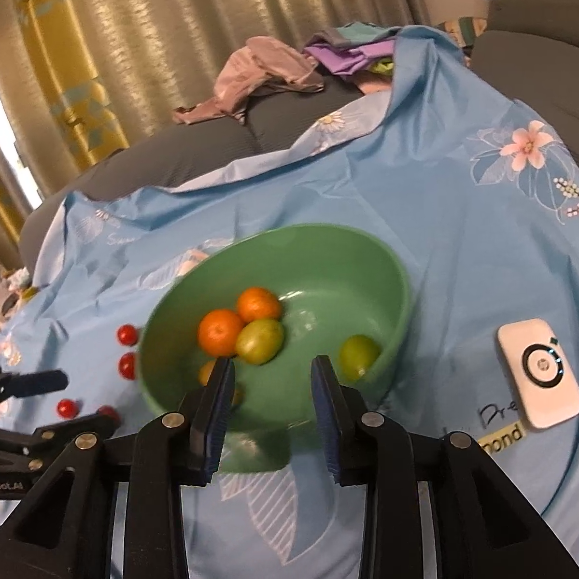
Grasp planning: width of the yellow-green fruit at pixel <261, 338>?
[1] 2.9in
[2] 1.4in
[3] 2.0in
2
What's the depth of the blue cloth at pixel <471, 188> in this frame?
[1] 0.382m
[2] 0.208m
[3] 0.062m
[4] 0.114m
1
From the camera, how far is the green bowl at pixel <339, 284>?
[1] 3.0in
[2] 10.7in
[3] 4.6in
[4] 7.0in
2
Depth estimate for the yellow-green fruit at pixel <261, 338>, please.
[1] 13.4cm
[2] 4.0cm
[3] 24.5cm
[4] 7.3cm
3
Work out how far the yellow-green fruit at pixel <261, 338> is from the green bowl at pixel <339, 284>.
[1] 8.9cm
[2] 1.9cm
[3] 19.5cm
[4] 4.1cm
1
